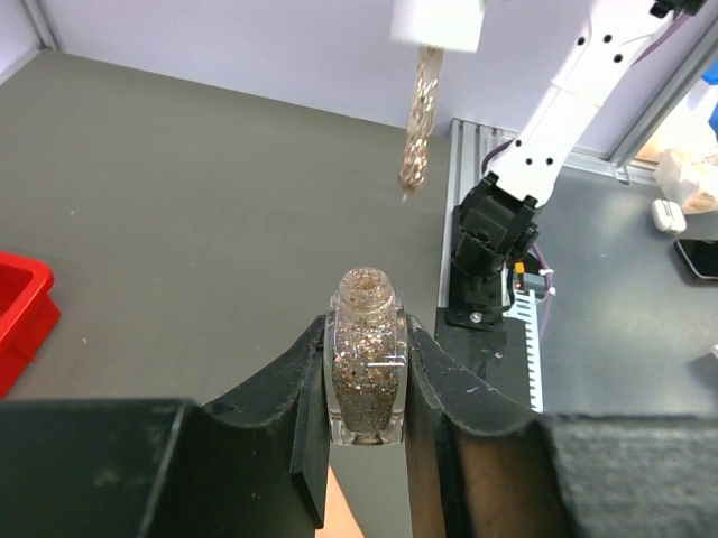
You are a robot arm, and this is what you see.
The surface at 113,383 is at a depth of 44.1cm.
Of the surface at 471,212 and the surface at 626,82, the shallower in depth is the surface at 471,212.
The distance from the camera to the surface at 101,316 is 48.1cm.
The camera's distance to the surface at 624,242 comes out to 65.8cm.
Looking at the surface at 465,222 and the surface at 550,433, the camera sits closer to the surface at 550,433.
